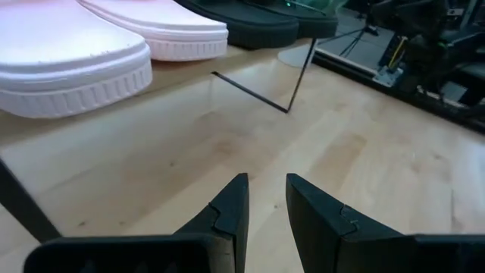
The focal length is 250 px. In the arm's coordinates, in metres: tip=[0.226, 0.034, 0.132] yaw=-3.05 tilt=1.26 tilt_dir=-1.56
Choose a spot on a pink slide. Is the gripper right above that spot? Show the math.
Pink slide: at (76, 67)
Spot straight below the gripper: below the image
Error right in the image ≈ -0.090 m
Error up in the image ≈ 0.026 m
Image right, in the arm's axes = (cos(yaw), sin(yaw)) = (cos(-3.05), sin(-3.05)) = (-0.996, -0.091)
Image up, in the arm's axes = (-sin(yaw), cos(yaw)) = (0.091, -0.996)
Move = error right × image right + error up × image up = -0.090 × (-0.996, -0.091) + 0.026 × (0.091, -0.996) = (0.092, -0.018) m
Target = tip + move = (0.226, 0.034) + (0.092, -0.018) = (0.318, 0.016) m
Distance to move = √(0.092² + (-0.018)²) = 0.094 m
Lined up (within 0.02 m)? 0.094 ≥ 0.02, so no
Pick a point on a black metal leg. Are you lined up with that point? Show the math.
Black metal leg: at (17, 201)
Spot straight below the gripper: below the image
Error right in the image ≈ -0.131 m
Error up in the image ≈ 0.015 m
Image right, in the arm's axes = (cos(yaw), sin(yaw)) = (cos(-3.05), sin(-3.05)) = (-0.996, -0.091)
Image up, in the arm's axes = (-sin(yaw), cos(yaw)) = (0.091, -0.996)
Move = error right × image right + error up × image up = -0.131 × (-0.996, -0.091) + 0.015 × (0.091, -0.996) = (0.132, -0.003) m
Target = tip + move = (0.226, 0.034) + (0.132, -0.003) = (0.358, 0.031) m
Distance to move = √(0.132² + (-0.003)²) = 0.132 m
Lined up (within 0.02 m)? 0.132 ≥ 0.02, so no
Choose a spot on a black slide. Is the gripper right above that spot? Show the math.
Black slide: at (261, 29)
Spot straight below the gripper: below the image
Error right in the image ≈ 0.002 m
Error up in the image ≈ 0.181 m
Image right, in the arm's axes = (cos(yaw), sin(yaw)) = (cos(-3.05), sin(-3.05)) = (-0.996, -0.091)
Image up, in the arm's axes = (-sin(yaw), cos(yaw)) = (0.091, -0.996)
Move = error right × image right + error up × image up = 0.002 × (-0.996, -0.091) + 0.181 × (0.091, -0.996) = (0.014, -0.180) m
Target = tip + move = (0.226, 0.034) + (0.014, -0.180) = (0.240, -0.146) m
Distance to move = √(0.014² + (-0.180)²) = 0.181 m
Lined up (within 0.02 m)? 0.181 ≥ 0.02, so no
